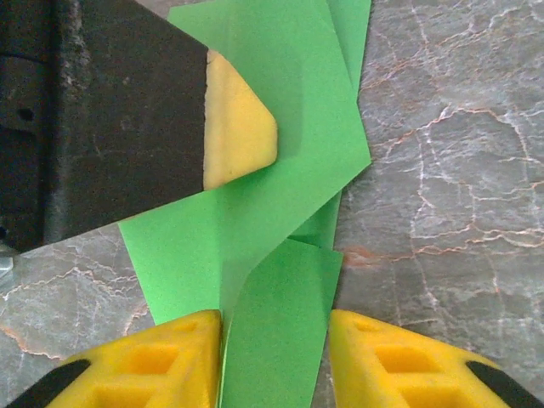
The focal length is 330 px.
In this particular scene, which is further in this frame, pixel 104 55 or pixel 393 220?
pixel 393 220

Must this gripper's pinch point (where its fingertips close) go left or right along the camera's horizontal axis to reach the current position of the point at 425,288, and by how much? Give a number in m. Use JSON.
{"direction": "right", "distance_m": 0.040}

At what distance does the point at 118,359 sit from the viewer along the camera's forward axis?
65 mm

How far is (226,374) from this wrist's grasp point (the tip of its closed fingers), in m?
0.023

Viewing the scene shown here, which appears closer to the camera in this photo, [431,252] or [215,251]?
[431,252]

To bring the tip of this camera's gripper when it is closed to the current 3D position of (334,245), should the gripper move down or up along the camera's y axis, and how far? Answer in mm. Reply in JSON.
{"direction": "up", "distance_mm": 22}

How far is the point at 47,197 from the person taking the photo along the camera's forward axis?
2.79 inches

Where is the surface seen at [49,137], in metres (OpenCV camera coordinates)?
(-0.049, -0.014, 0.071)

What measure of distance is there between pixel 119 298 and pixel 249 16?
0.411 ft

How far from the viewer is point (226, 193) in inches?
4.78

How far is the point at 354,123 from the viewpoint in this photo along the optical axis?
0.107 m

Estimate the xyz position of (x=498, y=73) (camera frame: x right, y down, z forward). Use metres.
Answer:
(0.064, -0.037, 0.094)

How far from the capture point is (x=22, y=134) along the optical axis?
0.234 ft

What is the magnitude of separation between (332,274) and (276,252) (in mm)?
19

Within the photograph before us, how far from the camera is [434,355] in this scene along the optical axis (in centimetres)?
6.6

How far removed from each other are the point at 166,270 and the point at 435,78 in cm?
11.4

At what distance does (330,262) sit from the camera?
100 millimetres

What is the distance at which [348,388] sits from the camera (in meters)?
0.071

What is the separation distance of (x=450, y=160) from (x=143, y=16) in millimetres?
88

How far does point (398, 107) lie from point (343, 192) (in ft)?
0.103

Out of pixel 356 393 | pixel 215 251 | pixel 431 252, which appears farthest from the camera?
pixel 215 251

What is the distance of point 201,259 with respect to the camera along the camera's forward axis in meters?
0.121

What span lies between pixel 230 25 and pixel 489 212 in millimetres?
119

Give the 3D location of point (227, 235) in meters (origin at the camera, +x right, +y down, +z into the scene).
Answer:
(-0.017, 0.012, 0.118)

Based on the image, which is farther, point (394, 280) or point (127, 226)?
point (127, 226)

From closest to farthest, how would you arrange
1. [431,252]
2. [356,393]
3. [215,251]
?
1. [356,393]
2. [431,252]
3. [215,251]

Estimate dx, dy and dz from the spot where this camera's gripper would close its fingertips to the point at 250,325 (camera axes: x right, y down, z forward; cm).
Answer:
(-0.8, 0.4, 1.0)
